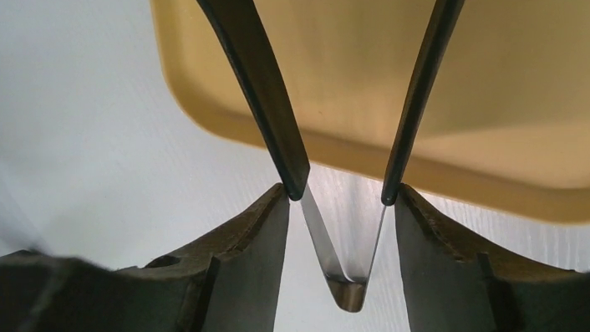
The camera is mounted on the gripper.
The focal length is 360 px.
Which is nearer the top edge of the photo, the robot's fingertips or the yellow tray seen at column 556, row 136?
The yellow tray seen at column 556, row 136 is closer to the top edge than the robot's fingertips.
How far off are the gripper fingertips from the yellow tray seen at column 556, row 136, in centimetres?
Close to 8.9cm.
